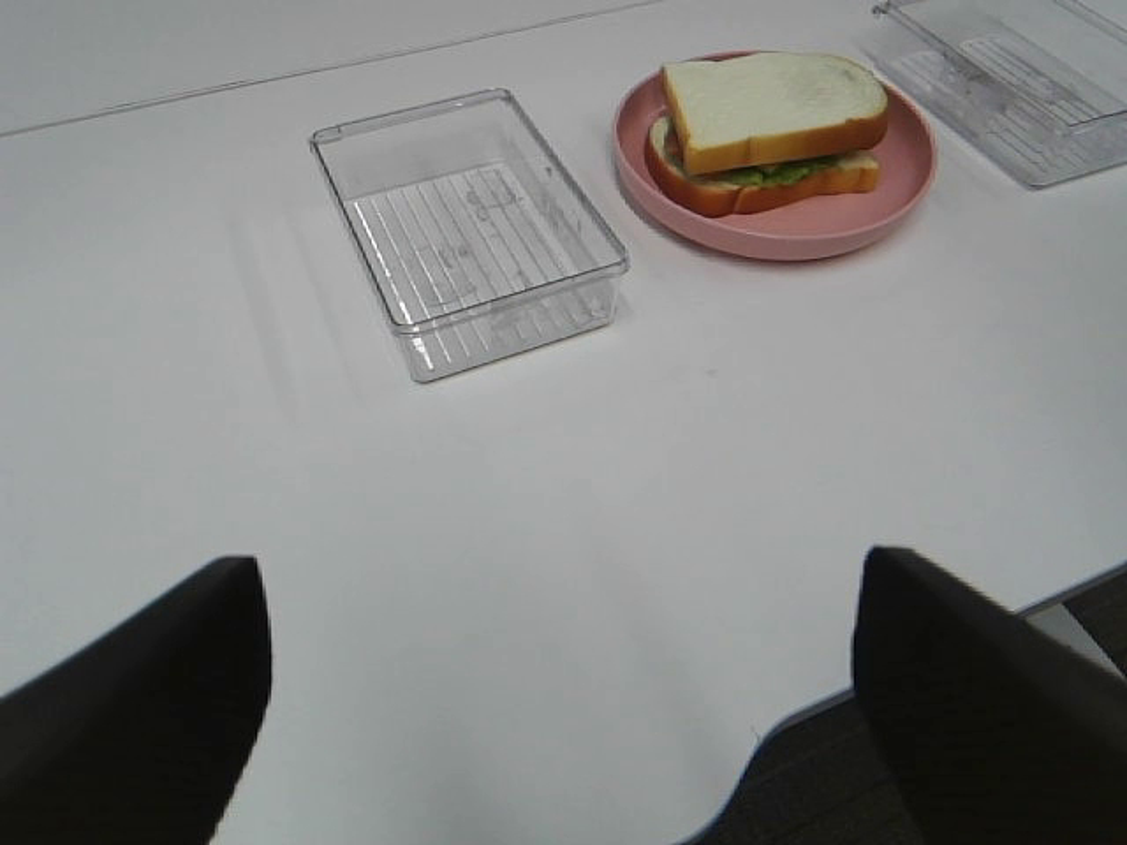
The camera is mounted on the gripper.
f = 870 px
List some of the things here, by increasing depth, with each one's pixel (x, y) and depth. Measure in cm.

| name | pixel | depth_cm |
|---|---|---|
| sandwich | [754, 131] | 53.1 |
| clear plastic basket | [476, 245] | 54.6 |
| pink plate | [824, 226] | 55.2 |
| clear plastic basket | [1038, 87] | 66.4 |

